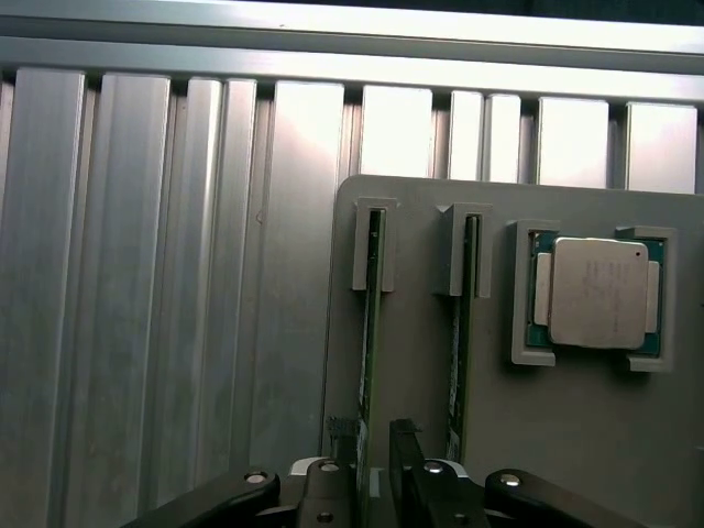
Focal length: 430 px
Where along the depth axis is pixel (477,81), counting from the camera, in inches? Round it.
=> Roughly 8 in.
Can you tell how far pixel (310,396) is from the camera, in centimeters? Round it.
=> Roughly 19 cm.
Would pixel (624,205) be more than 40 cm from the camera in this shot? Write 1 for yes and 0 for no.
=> 0
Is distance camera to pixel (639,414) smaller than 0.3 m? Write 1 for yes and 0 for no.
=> 1
